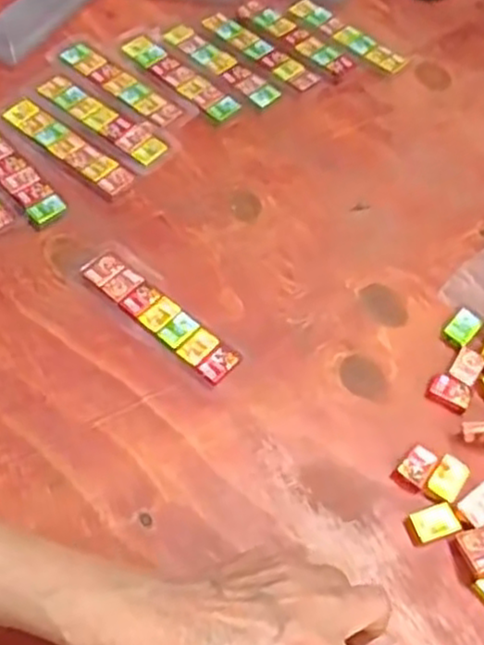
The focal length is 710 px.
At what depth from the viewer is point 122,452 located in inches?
16.19

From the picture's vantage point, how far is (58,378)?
437 millimetres

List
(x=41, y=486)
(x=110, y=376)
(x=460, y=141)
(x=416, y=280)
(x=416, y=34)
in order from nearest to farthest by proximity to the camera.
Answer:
(x=41, y=486) < (x=110, y=376) < (x=416, y=280) < (x=460, y=141) < (x=416, y=34)

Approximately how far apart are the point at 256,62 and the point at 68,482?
39.2cm

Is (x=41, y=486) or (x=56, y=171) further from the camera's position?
(x=56, y=171)

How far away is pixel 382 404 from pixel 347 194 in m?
0.172

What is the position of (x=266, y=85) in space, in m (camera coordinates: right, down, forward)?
(0.020, -0.196, 0.591)

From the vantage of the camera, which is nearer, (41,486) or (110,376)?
(41,486)

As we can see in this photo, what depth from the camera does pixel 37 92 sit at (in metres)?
0.554

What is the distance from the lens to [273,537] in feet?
1.315

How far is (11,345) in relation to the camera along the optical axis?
44.7 centimetres

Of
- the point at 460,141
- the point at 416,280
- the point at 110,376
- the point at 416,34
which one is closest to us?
the point at 110,376

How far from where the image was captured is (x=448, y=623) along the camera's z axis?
15.21 inches

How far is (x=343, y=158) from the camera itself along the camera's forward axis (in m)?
0.561

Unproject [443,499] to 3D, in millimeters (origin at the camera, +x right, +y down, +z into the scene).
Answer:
(115, 101, 417)

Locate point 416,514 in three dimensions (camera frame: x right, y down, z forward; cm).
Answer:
(9.8, 10.8, 40.9)

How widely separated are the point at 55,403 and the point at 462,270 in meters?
0.291

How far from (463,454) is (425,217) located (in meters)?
0.188

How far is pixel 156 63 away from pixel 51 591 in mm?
441

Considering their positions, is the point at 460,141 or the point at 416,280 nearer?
the point at 416,280

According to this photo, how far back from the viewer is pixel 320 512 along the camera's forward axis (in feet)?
1.352

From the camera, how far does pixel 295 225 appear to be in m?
0.524

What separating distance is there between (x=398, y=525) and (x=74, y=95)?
396 millimetres
